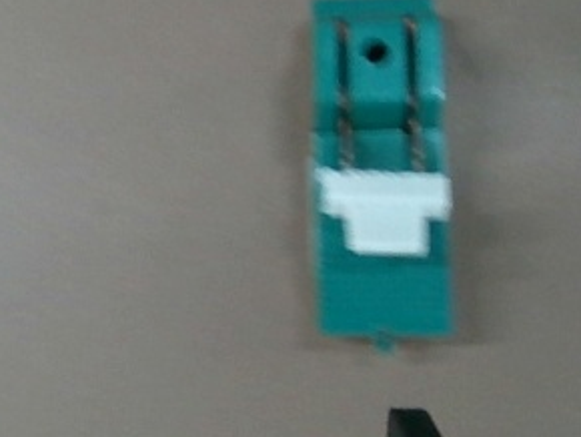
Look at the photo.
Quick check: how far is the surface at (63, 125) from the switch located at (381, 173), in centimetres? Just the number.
13.4
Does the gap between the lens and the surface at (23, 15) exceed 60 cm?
no
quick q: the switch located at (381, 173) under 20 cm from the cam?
no
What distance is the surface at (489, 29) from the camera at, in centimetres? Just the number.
29.9
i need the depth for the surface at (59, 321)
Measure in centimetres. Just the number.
29.5
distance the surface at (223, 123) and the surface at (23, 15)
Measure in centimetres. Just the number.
9.7
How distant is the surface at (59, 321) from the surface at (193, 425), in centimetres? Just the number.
6.4
